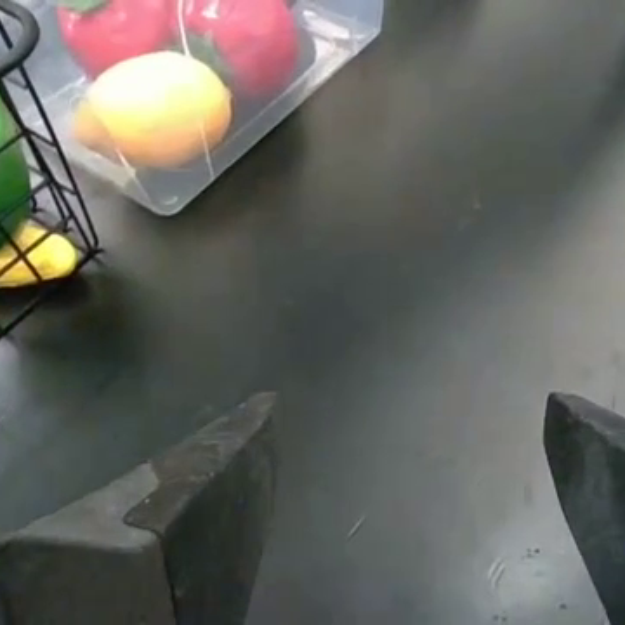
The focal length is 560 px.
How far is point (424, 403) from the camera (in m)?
0.248
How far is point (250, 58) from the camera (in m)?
0.283
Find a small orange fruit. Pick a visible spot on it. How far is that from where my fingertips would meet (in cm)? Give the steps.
Where the fingertips would meet: pixel (416, 416), depth ≈ 11.0 cm
Small orange fruit: pixel (153, 113), depth ≈ 25.4 cm
Ahead = object depth - fingertip depth = 25.4 - 11.0 = 14.4 cm
Right of the fingertips ≈ -10.6 cm
Down from the fingertips ≈ -11.1 cm
Distance = √(ahead² + right² + down²) = √(14.4² + (-10.6)² + (-11.1)²) = 21.0 cm
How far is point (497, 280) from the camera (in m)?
0.281
